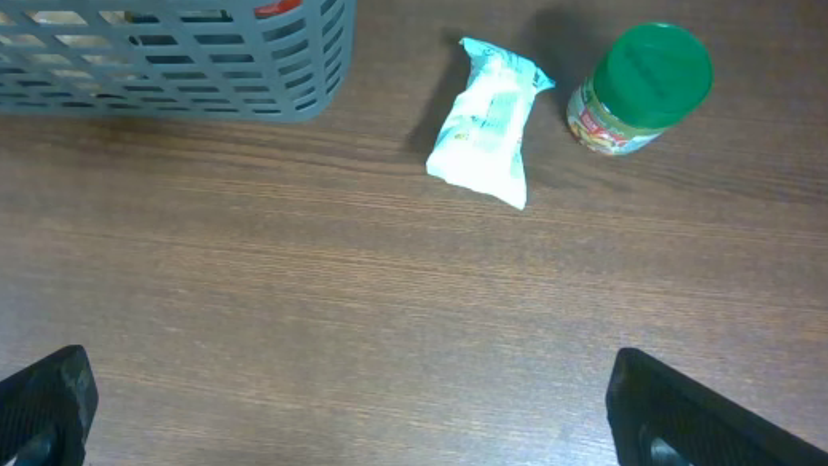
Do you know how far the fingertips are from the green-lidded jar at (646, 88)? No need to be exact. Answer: Around 12 inches to the green-lidded jar at (646, 88).
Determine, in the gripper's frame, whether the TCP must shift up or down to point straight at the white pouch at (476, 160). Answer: Move the gripper down.
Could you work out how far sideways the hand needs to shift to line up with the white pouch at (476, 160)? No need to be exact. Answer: Estimate: 3 inches right.
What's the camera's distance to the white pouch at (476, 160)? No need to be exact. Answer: Depth: 15 inches.
